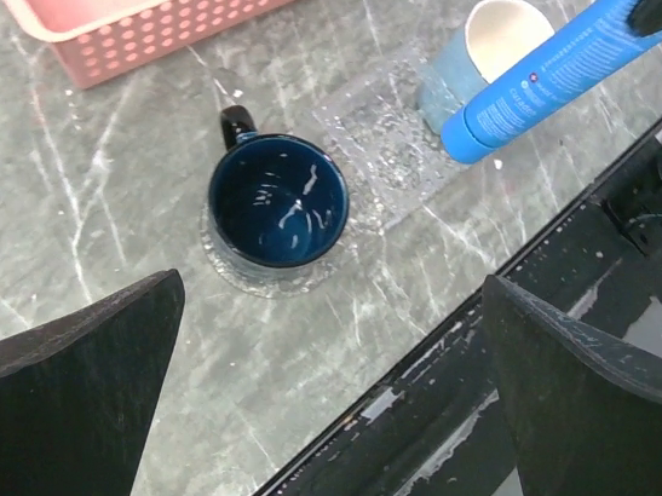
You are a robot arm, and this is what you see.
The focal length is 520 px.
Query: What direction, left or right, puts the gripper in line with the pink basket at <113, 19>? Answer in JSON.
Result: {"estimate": "left"}
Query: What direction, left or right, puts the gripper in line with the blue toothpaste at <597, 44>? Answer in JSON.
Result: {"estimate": "right"}
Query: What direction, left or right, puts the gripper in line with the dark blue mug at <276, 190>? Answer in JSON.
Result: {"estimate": "left"}
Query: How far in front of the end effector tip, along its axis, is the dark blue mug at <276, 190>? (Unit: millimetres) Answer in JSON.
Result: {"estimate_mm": 193}
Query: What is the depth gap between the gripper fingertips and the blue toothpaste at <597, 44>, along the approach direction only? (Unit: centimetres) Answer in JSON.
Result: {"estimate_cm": 10.5}
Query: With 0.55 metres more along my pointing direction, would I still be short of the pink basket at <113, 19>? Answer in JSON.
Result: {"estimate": false}
